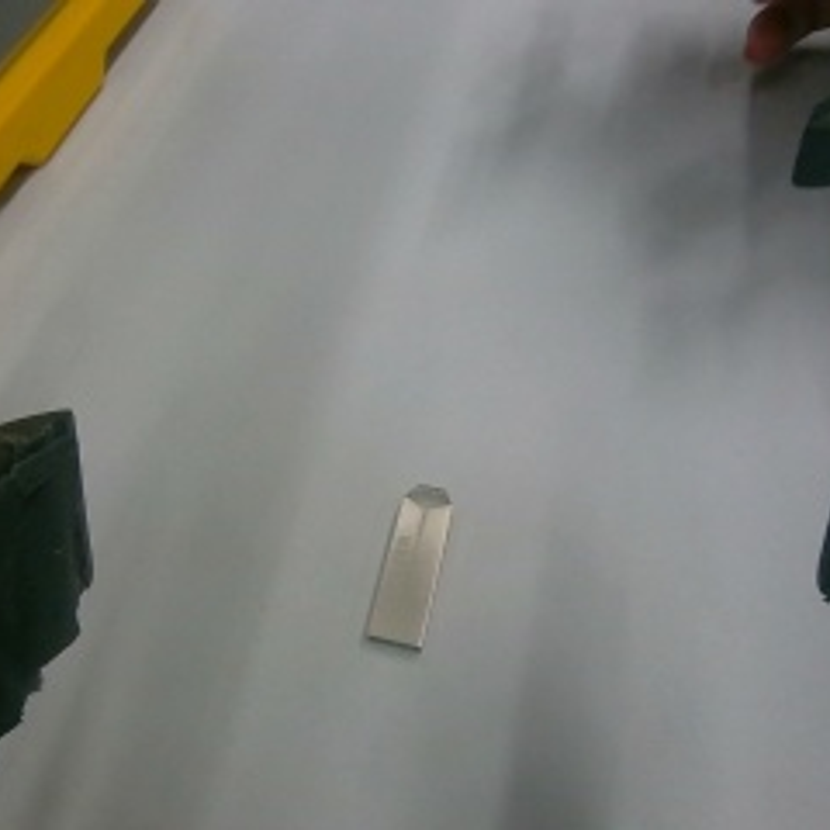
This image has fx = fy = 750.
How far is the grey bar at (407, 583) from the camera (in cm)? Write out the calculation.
Real size: about 3.7 cm
Edge pixels: (394, 640), (429, 488)
Apparent size = sqrt((429 - 394)^2 + (640 - 488)^2) = 156 px
Depth = focal length * real size / apparent size = 750 * 3.7 / 156 = 17.8 cm
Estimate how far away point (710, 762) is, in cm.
14.6
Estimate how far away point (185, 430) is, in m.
0.198
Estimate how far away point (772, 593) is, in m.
0.164
